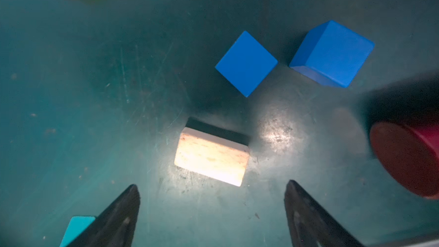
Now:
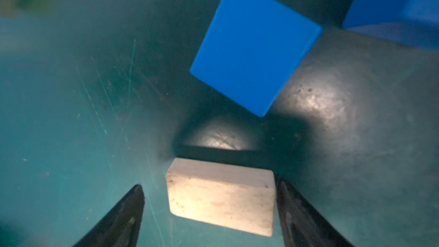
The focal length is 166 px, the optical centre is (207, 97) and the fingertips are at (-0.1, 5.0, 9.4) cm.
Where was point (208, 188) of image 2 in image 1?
[208, 147]
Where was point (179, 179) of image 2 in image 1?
[190, 138]
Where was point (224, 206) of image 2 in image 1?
[215, 161]
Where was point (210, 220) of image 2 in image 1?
[202, 171]
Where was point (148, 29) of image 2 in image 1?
[183, 39]
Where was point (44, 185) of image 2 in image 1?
[44, 142]
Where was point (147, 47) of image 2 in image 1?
[180, 49]
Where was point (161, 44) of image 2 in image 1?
[190, 50]
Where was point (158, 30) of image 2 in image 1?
[190, 41]
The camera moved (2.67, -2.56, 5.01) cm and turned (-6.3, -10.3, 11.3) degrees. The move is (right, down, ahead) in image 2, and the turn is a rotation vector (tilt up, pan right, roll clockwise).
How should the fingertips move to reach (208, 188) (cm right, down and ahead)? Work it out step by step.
In image 1: (208, 147)
Lens distortion: small
With the camera's turn undone = (208, 147) rotated by (6.3, 10.3, -11.3) degrees = (246, 125)
Parallax in y = 125 - 188 = -63 px
Pixels from centre = 125 - 97 = 28 px
Depth = (focal length * move down - pixels from centre * move ahead) / parallax = (166 * (-2.56) - 28 * 5.01) / (-63) = (-424.96 - 140.28) / (-63) = -565.24 / (-63) = 9.0 cm
Right of the camera ≈ 0.1 cm
Down from the camera ≈ 4.6 cm
Offset = (right, down, depth) - fingertips = (0.1, 4.6, 9.0) - (-0.1, 5.0, 9.4) = (0.2, -0.4, -0.4) cm
Is that point where the fingertips would close? yes
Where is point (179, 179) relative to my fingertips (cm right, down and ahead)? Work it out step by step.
In image 1: (190, 138)
Lens distortion: small
With the camera's turn undone = (190, 138) rotated by (6.3, 10.3, -11.3) degrees = (226, 119)
Parallax in y = 119 - 179 = -60 px
Pixels from centre = 119 - 97 = 22 px
Depth = (focal length * move down - pixels from centre * move ahead) / parallax = (166 * (-2.56) - 22 * 5.01) / (-60) = (-424.96 - 110.22) / (-60) = -535.18 / (-60) = 8.9 cm
Right of the camera ≈ -1.5 cm
Down from the camera ≈ 4.1 cm
Offset = (right, down, depth) - fingertips = (-1.5, 4.1, 8.9) - (-0.1, 5.0, 9.4) = (-1.4, -0.9, -0.5) cm
Is that point where the fingertips would close? maybe
